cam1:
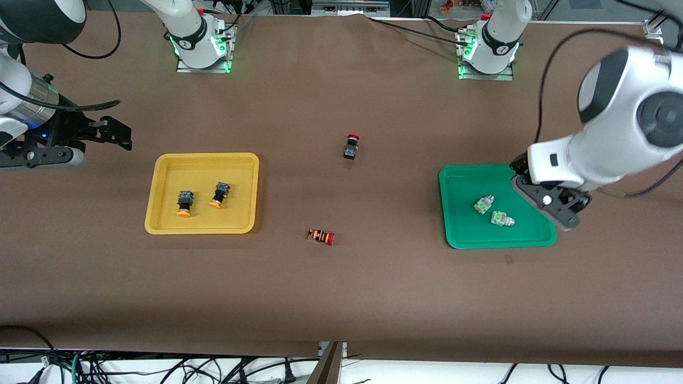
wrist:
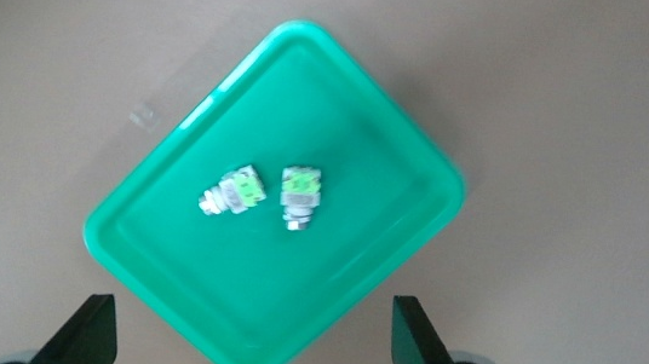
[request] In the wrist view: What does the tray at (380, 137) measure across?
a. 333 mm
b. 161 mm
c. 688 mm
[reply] a
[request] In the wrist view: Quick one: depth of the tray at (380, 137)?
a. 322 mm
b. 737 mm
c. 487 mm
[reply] c
